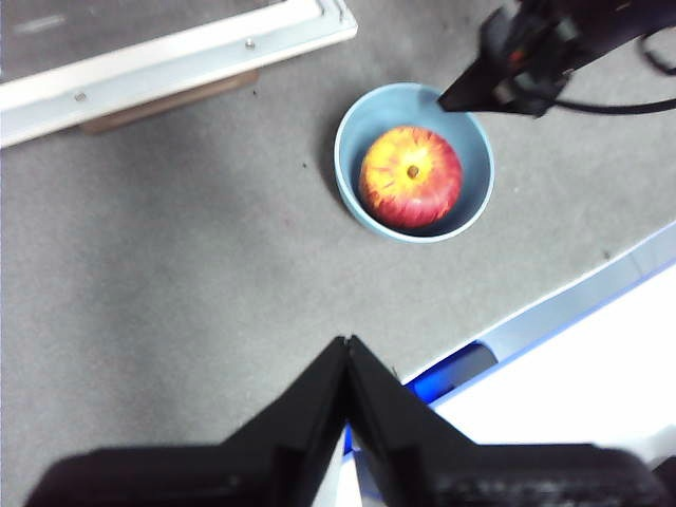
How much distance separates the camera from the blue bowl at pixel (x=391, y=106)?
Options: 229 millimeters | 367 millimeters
367 millimeters
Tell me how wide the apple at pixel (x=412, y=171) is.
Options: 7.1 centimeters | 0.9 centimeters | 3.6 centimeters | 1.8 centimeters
7.1 centimeters
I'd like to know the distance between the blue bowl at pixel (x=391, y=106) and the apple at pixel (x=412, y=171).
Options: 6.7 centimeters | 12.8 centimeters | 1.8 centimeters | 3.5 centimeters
6.7 centimeters
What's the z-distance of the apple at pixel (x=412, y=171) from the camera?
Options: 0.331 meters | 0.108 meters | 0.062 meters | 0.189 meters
0.331 meters
